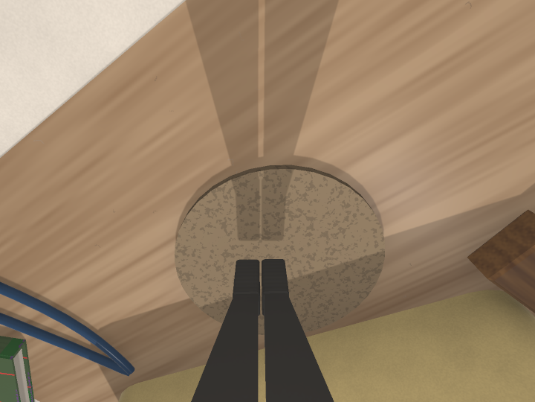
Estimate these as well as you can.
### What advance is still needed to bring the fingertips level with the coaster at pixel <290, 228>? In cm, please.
1.1

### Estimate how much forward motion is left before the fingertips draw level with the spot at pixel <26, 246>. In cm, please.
1.6

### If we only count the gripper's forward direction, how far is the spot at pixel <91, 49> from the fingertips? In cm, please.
1.5

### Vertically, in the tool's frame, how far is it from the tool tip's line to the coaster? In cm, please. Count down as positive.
-1.2

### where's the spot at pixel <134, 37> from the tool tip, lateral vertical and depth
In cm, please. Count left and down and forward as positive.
(3.8, -8.0, 1.5)

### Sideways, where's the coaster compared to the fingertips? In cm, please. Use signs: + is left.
-1.2

